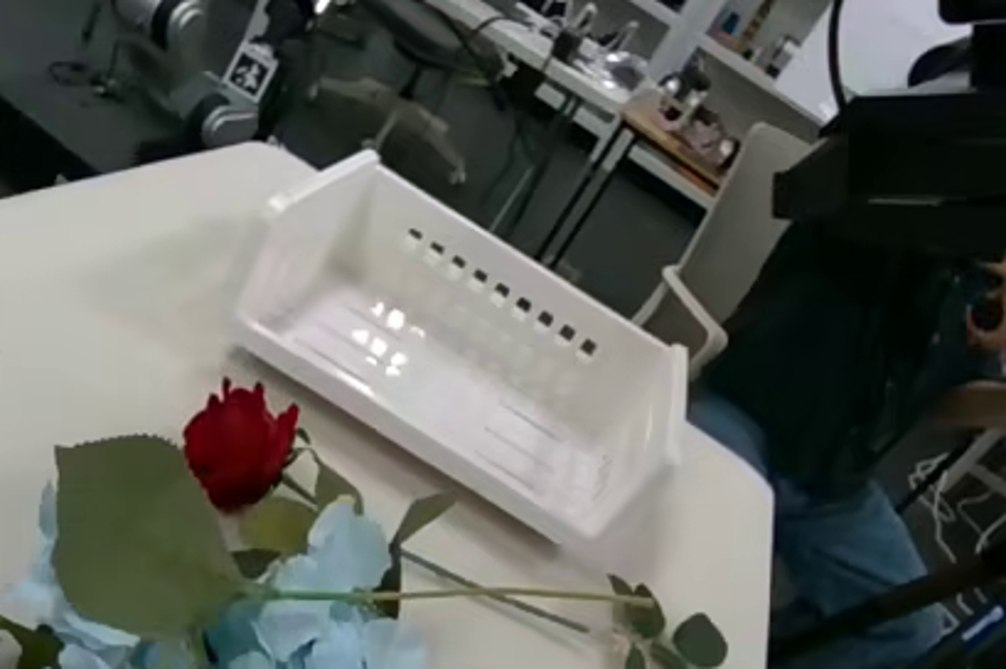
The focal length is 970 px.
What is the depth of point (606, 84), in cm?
280.2
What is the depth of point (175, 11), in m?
2.00
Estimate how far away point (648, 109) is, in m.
2.83
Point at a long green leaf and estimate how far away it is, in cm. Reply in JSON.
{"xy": [131, 532], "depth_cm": 39.7}
